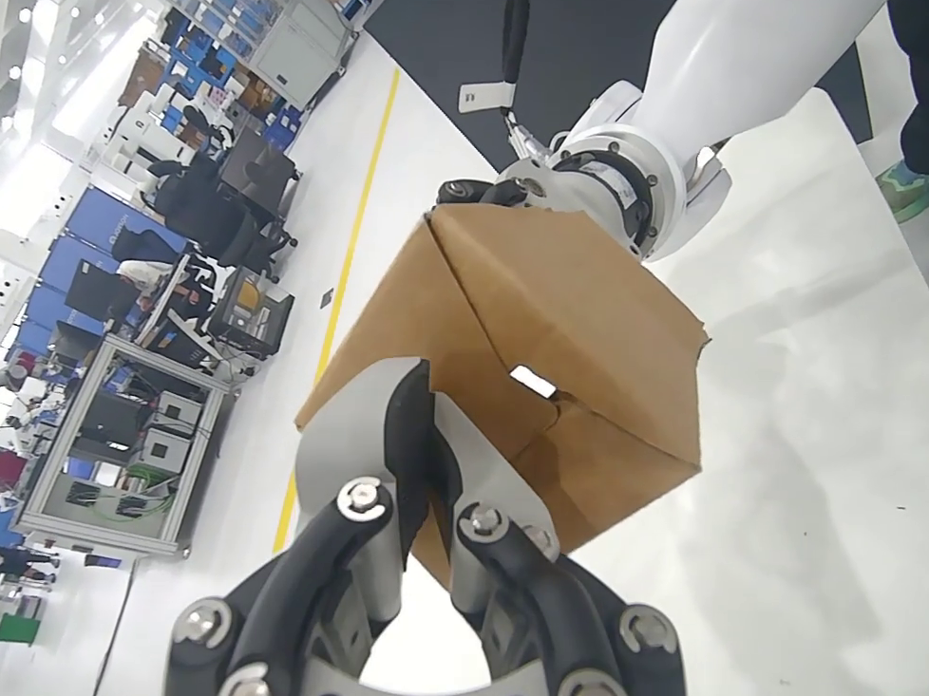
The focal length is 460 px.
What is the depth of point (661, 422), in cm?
10.4
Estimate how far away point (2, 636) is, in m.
5.011
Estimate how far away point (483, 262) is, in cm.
10.7
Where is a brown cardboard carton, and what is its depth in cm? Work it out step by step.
Location: (487, 292)
Opposite edges: (376, 290), (698, 441)
Size in the image = sqrt((698 - 376)^2 + (441 - 290)^2) = 356 px
Real size ≈ 8.8 cm
Distance from the camera = focal length * real size / size in the image = 460 * 8.8 / 356 = 11.4 cm
